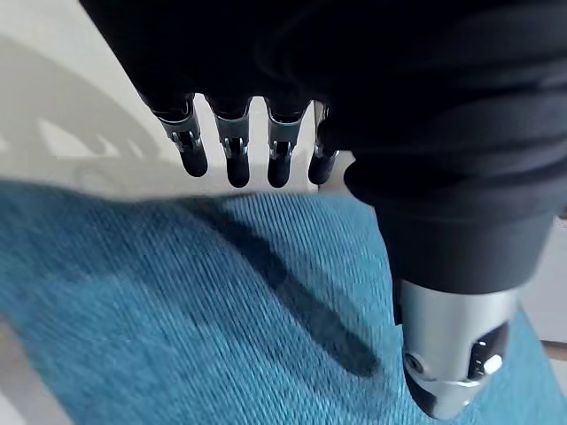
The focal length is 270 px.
Point to the blue cloth. It may not be in the frame, in which case answer unknown.
=> x=177, y=311
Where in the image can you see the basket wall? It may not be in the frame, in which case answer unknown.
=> unknown
